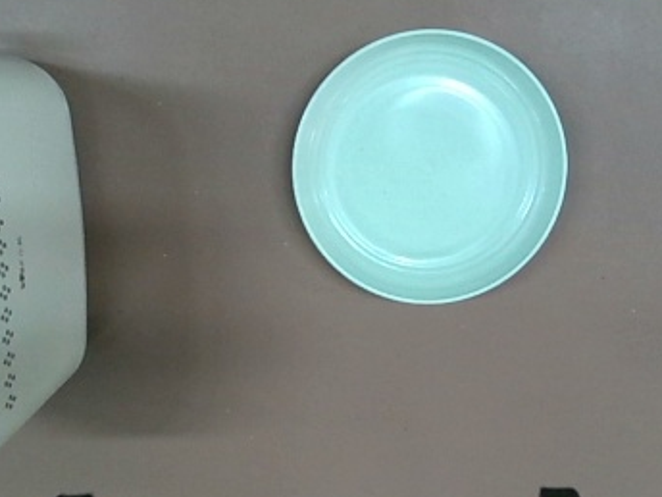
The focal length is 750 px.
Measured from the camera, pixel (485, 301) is 57.8 cm away.
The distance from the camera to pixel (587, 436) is 59.9 cm.
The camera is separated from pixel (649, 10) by 53.2 cm.
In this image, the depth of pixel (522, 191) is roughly 54.7 cm.
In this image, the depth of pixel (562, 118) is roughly 54.9 cm.
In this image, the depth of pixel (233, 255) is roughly 57.5 cm.
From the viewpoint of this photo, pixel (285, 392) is 59.6 cm away.
